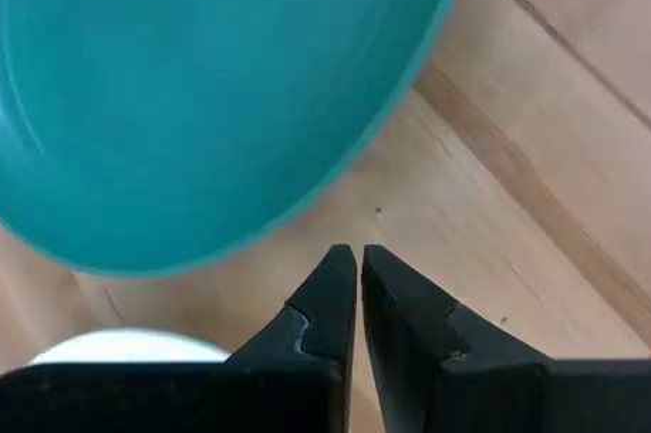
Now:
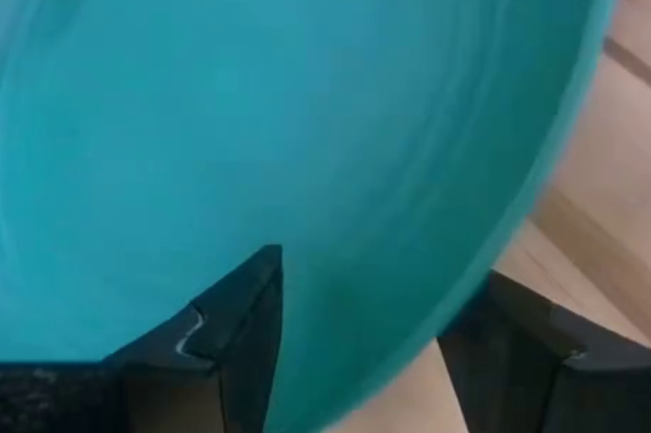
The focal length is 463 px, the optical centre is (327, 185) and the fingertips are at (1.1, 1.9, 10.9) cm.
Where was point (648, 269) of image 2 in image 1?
[502, 133]
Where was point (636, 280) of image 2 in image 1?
[494, 142]
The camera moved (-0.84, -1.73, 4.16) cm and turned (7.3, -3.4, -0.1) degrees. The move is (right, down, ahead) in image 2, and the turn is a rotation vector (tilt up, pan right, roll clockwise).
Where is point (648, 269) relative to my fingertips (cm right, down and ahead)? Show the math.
Match in image 1: (502, 133)
Lens distortion: small
Corrected for the turn = (502, 133) rotated by (-7.3, 3.4, 0.1) degrees = (533, 192)
Disparity in x = 533 - 648 = -115 px
Pixels from centre = 533 - 327 = 206 px
Depth = (focal length * move right - pixels from centre * move ahead) / disparity = (463 * (-0.84) - 206 * 4.16) / (-115) = (-388.92 - 856.96) / (-115) = -1245.88 / (-115) = 10.8 cm
Right of the camera = (x - centre x) * depth / focal length = (648 - 327) * 10.8 / 463 = 7.5 cm
Down from the camera = (y - centre y) * depth / focal length = (269 - 185) * 10.8 / 463 = 2.0 cm
Offset = (right, down, depth) - fingertips = (7.5, 2.0, 10.8) - (1.1, 1.9, 10.9) = (6.4, 0.1, -0.1) cm
Between the fingers? no
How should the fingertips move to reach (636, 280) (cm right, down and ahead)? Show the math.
Match in image 1: (494, 142)
Lens distortion: small
Corrected for the turn = (494, 142) rotated by (-7.3, 3.4, 0.1) degrees = (525, 201)
Disparity in x = 525 - 636 = -111 px
Pixels from centre = 525 - 327 = 198 px
Depth = (focal length * move right - pixels from centre * move ahead) / disparity = (463 * (-0.84) - 198 * 4.16) / (-111) = (-388.92 - 823.68) / (-111) = -1212.6 / (-111) = 10.9 cm
Right of the camera = (x - centre x) * depth / focal length = (636 - 327) * 10.9 / 463 = 7.3 cm
Down from the camera = (y - centre y) * depth / focal length = (280 - 185) * 10.9 / 463 = 2.2 cm
Offset = (right, down, depth) - fingertips = (7.3, 2.2, 10.9) - (1.1, 1.9, 10.9) = (6.2, 0.3, 0.0) cm
Between the fingers? no
